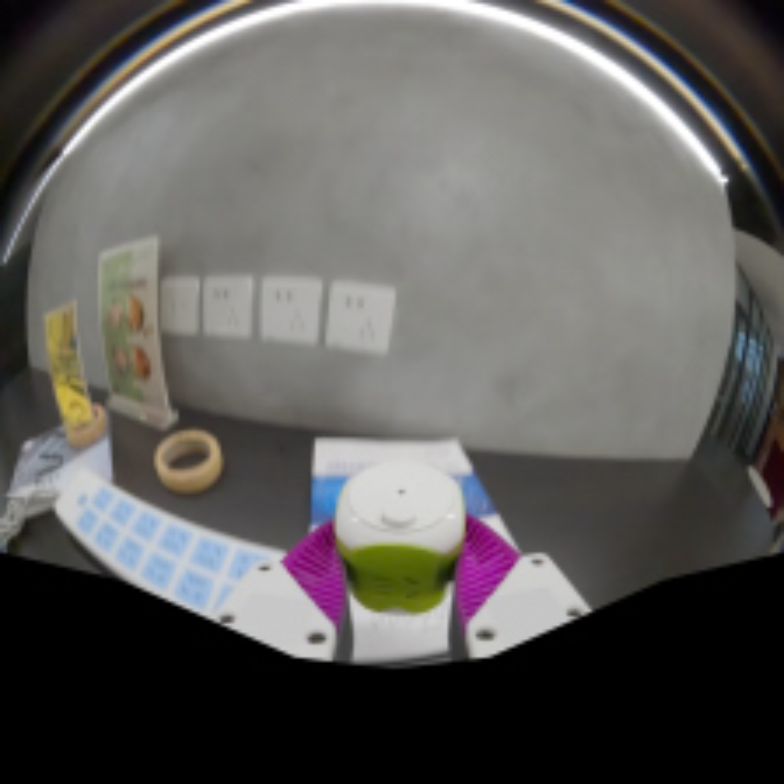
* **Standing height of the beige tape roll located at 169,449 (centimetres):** 2.6
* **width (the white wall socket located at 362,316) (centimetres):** 8.5
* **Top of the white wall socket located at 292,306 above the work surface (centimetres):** 22.6
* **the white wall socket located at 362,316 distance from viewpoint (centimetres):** 40.1
